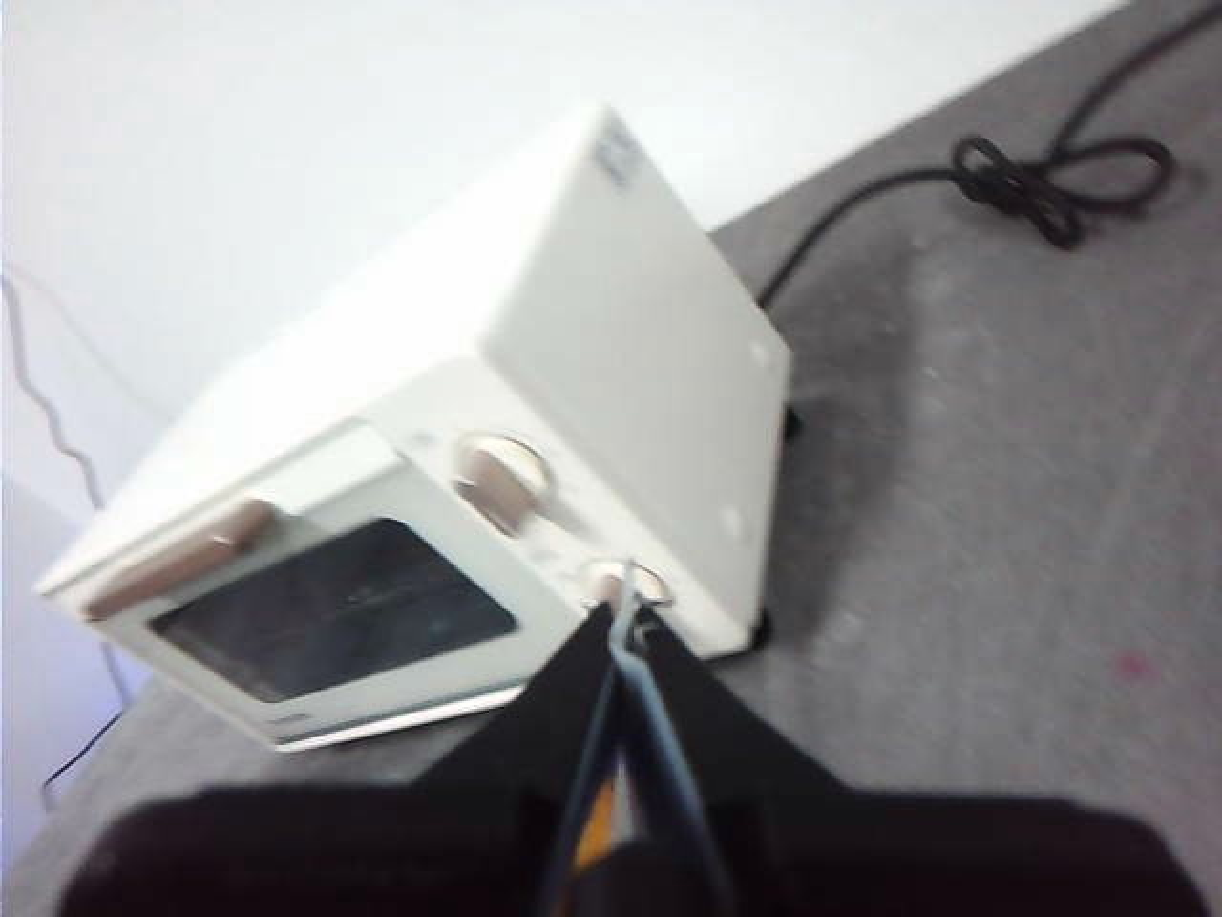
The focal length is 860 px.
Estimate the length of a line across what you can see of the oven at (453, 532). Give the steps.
True span ≈ 39.0 cm
Edge pixels: (214, 710), (757, 307)
Span in pixels = √((757 − 214)² + (710 − 307)²) = 676 px
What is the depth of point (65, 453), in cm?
114.5
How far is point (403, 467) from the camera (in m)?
0.325
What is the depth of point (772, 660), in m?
0.390
